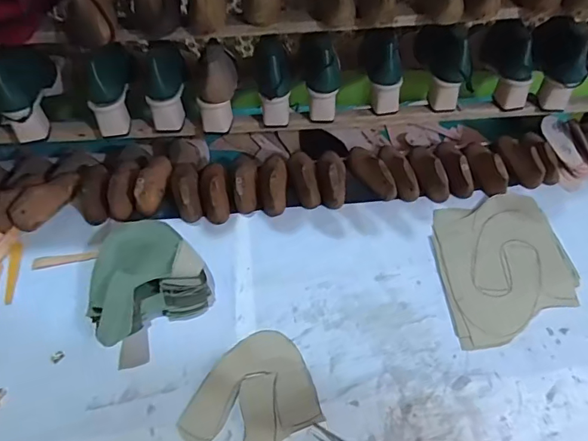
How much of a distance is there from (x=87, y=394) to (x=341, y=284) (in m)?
0.402

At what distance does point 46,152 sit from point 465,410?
994 millimetres

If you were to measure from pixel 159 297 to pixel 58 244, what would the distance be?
0.781 feet

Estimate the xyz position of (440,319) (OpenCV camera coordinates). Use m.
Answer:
(0.228, 0.153, 0.689)

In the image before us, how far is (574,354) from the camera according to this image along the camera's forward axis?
0.643 m

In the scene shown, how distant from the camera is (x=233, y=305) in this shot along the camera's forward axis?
0.722 m

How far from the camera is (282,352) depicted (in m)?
0.675

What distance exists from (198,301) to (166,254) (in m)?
0.090

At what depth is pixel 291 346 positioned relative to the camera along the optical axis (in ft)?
2.227

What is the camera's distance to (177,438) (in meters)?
0.612

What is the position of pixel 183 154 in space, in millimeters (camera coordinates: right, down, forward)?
(-234, -140, 980)

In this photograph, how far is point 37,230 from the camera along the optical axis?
2.719ft

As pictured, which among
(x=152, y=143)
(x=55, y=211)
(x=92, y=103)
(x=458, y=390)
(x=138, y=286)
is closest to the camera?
(x=458, y=390)

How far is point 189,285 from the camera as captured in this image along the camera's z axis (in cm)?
70.2

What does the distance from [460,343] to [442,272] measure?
12.2 cm

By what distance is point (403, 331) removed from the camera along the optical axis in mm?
684

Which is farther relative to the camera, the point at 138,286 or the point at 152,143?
the point at 152,143

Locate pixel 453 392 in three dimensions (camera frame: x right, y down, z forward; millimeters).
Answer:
(225, 242, 624)

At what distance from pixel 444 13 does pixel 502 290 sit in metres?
0.428

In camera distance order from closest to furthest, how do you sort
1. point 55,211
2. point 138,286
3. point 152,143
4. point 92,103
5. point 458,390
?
point 458,390 < point 138,286 < point 92,103 < point 55,211 < point 152,143

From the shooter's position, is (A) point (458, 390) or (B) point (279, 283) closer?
(A) point (458, 390)

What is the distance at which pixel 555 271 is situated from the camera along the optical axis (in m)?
0.721

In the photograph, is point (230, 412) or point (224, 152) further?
point (224, 152)
